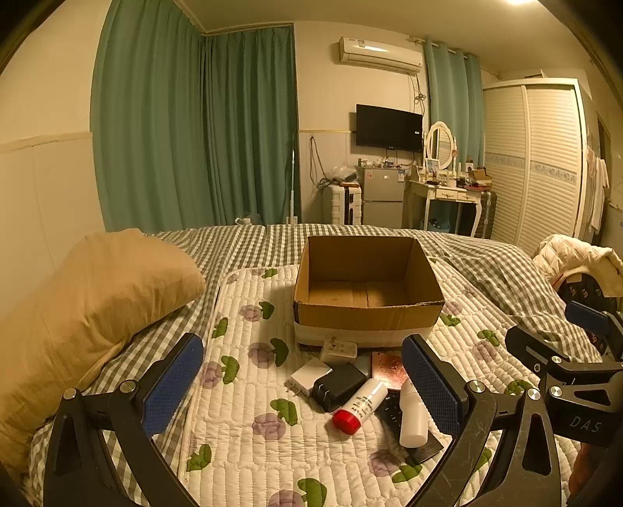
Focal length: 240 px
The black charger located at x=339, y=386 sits 28.0 cm from the camera.
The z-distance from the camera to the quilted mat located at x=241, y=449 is 21.3 cm.
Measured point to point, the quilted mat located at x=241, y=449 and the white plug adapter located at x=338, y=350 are 19.1 cm apart.
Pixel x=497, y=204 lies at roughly 195.7 cm from the camera.
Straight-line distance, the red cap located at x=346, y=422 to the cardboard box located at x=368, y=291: 29.4 cm.
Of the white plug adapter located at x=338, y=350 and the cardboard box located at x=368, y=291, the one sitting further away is the cardboard box.
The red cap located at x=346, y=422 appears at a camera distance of 23.2 cm.
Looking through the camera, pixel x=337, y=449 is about 22.0 cm away.
